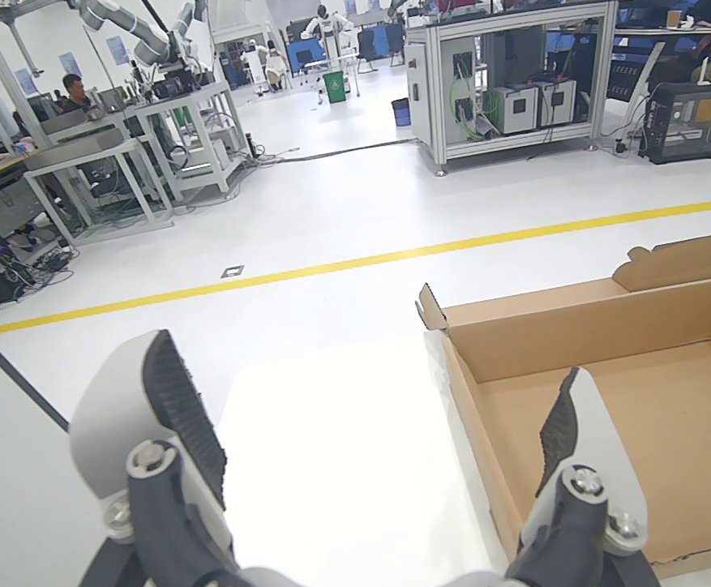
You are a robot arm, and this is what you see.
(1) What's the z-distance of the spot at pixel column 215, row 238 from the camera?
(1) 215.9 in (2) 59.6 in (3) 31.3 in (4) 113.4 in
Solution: (4) 113.4 in
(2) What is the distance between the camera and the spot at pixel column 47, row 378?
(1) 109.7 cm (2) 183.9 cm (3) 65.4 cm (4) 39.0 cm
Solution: (2) 183.9 cm
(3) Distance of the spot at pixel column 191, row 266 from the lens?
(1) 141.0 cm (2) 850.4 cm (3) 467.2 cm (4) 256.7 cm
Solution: (4) 256.7 cm
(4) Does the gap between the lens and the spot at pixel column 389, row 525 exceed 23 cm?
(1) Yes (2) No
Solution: (1) Yes
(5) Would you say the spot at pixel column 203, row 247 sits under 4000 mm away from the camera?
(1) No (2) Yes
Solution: (2) Yes
